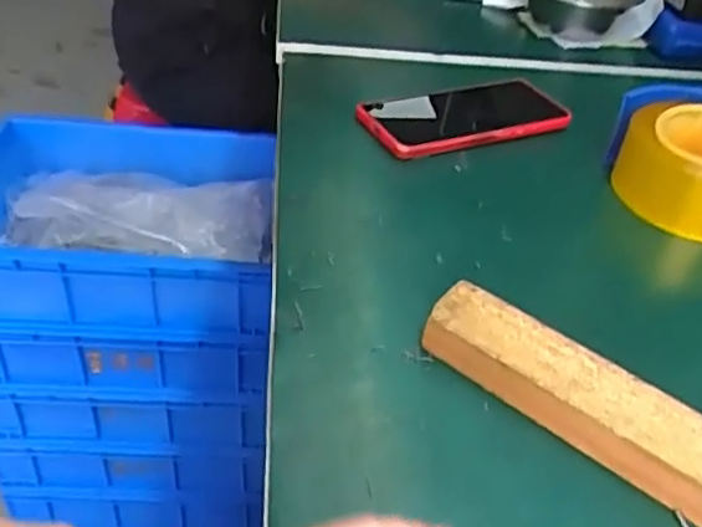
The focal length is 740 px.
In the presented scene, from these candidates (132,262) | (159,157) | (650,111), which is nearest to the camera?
(650,111)

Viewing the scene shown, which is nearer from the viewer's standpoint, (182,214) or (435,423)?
(435,423)

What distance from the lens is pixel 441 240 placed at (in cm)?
46.9

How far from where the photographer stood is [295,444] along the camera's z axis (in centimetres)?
35.0

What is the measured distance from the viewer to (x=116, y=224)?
2.811 ft

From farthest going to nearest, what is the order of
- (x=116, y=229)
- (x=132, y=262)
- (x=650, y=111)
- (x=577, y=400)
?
(x=116, y=229) → (x=132, y=262) → (x=650, y=111) → (x=577, y=400)

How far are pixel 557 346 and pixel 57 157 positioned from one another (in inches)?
31.53

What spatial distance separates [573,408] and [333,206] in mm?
219

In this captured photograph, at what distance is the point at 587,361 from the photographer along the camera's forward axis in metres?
0.365

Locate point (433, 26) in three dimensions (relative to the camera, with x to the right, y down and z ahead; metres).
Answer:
(0.098, -0.283, 0.882)

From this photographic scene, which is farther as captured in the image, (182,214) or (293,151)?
(182,214)

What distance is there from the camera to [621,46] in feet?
2.468

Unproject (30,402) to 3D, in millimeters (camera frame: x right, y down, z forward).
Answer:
(-397, 171, 914)

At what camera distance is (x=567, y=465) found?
0.342m

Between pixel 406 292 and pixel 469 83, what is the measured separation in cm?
25.2

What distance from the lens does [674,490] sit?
0.325 meters

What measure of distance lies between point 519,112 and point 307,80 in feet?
0.616

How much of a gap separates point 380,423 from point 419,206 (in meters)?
0.187

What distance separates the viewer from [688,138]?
0.548 m

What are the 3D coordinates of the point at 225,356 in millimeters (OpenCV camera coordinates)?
(-144, 107, 850)

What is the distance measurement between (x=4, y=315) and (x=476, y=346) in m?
0.630

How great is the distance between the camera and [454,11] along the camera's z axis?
86.2cm
